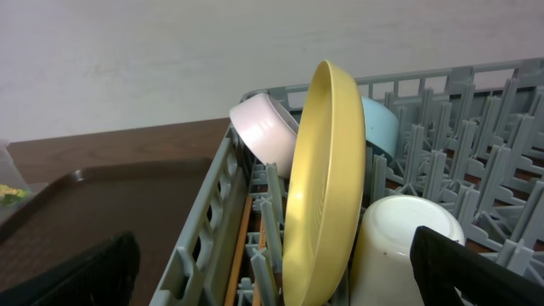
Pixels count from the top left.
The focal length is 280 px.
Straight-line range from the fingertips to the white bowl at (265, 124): 22.7 cm.
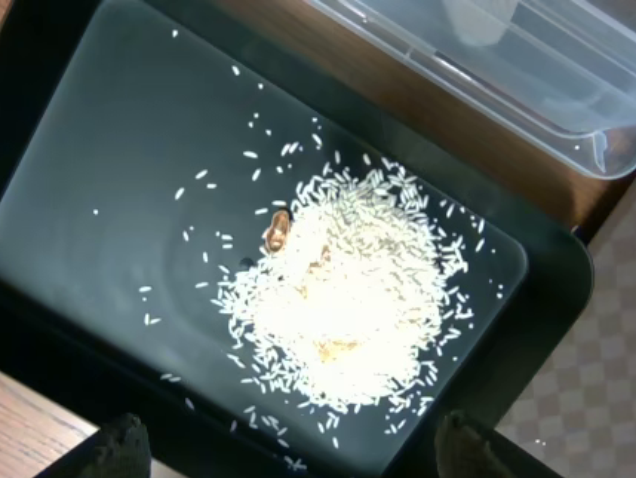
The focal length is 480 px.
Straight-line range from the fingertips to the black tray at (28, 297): 20.9 cm.
